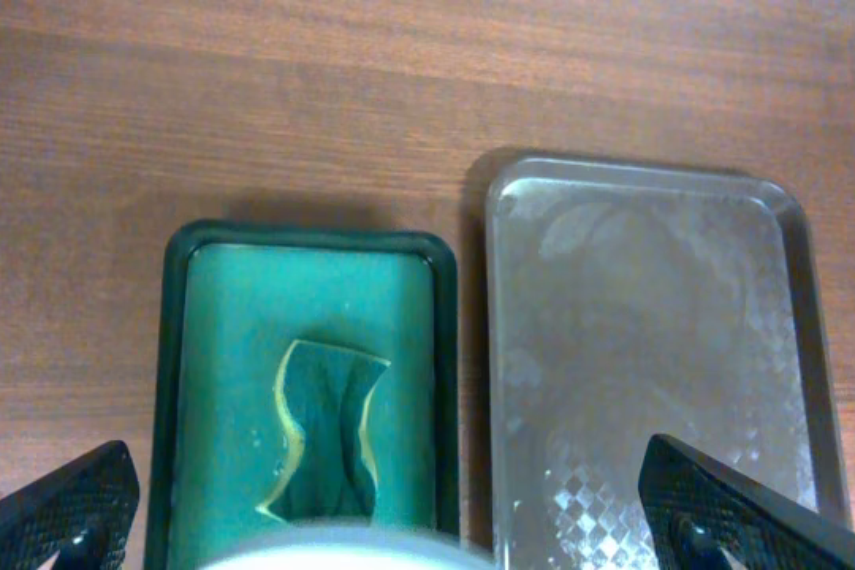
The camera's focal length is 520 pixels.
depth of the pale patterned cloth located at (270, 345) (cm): Pale patterned cloth not visible
